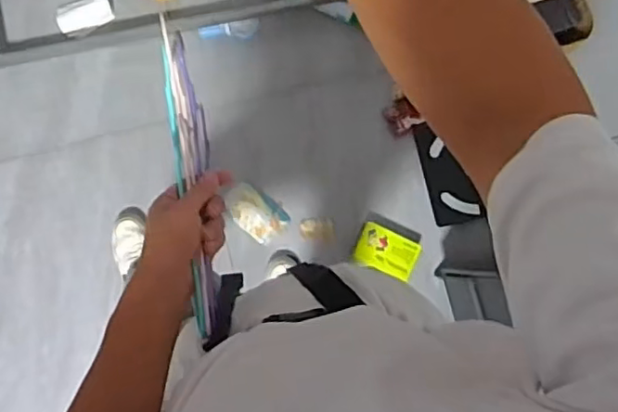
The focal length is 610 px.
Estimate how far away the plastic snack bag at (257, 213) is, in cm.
155.2
